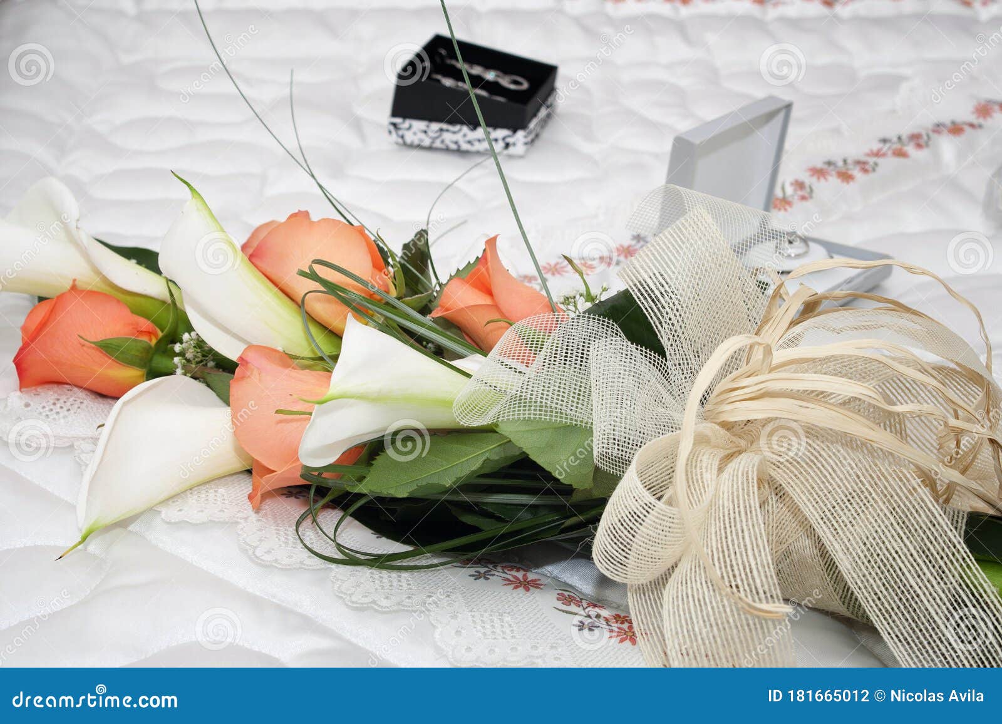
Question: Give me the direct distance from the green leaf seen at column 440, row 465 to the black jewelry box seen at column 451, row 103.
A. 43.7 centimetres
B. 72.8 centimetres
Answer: A

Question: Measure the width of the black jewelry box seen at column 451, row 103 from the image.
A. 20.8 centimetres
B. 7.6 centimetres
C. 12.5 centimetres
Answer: B

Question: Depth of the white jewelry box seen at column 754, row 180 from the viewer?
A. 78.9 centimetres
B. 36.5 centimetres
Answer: A

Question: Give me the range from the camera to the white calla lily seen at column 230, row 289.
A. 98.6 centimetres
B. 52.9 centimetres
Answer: B

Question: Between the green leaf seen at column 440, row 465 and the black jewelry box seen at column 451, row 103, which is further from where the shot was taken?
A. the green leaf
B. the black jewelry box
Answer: B

